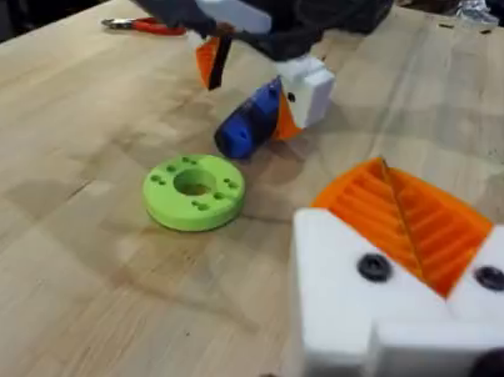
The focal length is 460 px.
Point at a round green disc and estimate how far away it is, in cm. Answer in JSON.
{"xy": [194, 189], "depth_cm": 41.7}
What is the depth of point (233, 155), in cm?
45.5
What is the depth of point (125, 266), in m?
0.346
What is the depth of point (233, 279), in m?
0.345
